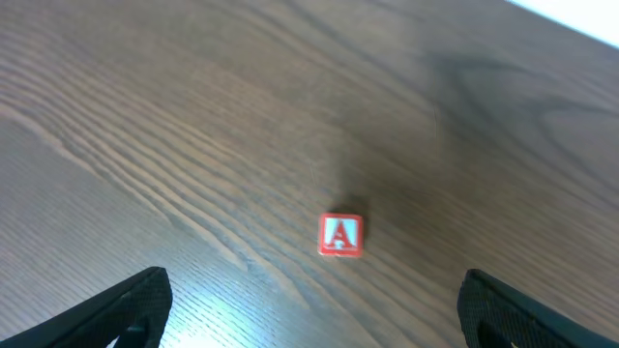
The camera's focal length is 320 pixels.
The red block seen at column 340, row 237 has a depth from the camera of 9.0 in.
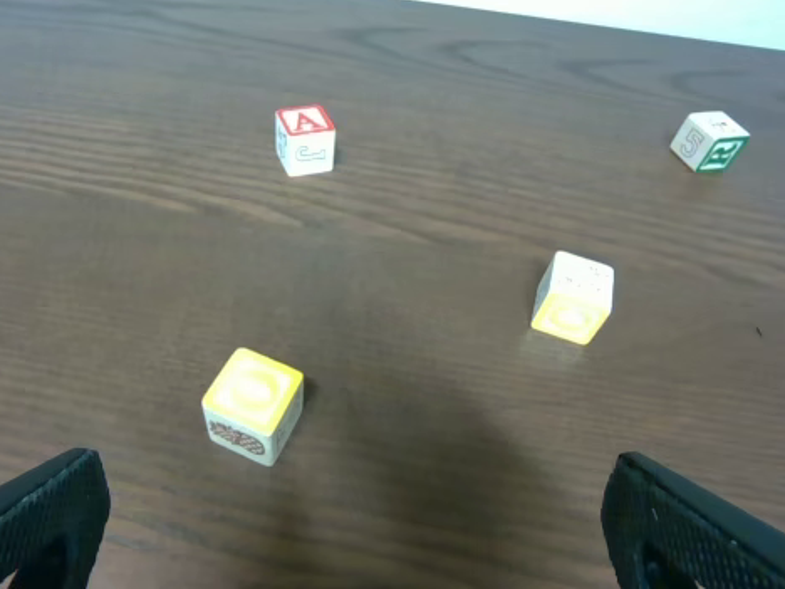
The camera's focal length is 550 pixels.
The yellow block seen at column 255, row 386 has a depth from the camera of 8.2 in.
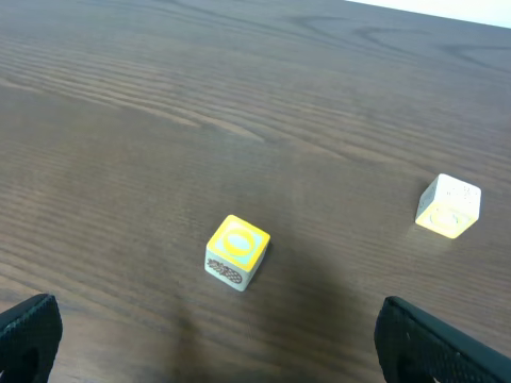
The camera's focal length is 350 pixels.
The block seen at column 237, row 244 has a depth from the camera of 8.1 in.
